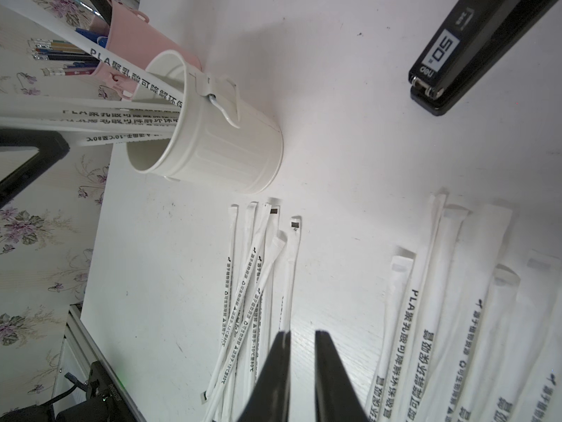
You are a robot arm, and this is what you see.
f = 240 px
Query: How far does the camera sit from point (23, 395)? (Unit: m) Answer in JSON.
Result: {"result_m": 0.599}
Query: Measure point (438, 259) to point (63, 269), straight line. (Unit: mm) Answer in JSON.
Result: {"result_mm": 782}
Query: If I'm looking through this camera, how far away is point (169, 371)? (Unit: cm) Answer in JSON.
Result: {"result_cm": 35.0}
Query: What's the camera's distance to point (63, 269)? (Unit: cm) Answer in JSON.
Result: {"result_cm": 60.8}
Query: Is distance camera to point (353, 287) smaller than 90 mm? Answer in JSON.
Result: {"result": false}
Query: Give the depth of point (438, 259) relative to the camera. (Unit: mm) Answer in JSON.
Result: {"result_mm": 162}
